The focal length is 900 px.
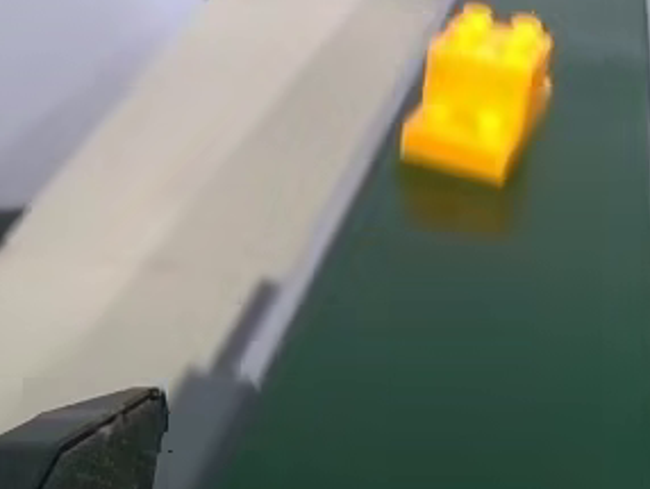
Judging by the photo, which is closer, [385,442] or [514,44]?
[385,442]

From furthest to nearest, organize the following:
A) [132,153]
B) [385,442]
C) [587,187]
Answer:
[132,153] > [587,187] > [385,442]

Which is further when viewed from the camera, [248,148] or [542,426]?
[248,148]

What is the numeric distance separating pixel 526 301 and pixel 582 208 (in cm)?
4.4

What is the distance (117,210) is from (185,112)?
0.103 meters

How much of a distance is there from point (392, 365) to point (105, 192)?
0.886 feet

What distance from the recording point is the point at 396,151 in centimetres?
25.5

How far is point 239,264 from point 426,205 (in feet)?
0.499

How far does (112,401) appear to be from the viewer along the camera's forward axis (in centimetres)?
9.7

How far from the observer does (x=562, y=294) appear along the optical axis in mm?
198

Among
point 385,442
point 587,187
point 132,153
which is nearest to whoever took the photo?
point 385,442

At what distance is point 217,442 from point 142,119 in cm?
35.1

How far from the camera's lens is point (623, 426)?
0.528 ft

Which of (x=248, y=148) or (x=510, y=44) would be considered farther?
(x=248, y=148)

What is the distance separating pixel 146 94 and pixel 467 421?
38.9 cm

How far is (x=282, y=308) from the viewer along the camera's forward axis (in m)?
0.195

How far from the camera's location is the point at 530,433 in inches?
6.30

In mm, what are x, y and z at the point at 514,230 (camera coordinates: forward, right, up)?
(220, 46, 3)

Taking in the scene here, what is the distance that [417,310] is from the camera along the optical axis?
0.636ft

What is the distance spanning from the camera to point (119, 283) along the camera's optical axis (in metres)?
0.357

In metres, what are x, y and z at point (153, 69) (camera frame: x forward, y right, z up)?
(0.543, -0.098, 0.100)

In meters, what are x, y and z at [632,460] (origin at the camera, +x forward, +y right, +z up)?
(0.153, 0.054, -0.038)

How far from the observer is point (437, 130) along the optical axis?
0.248 metres
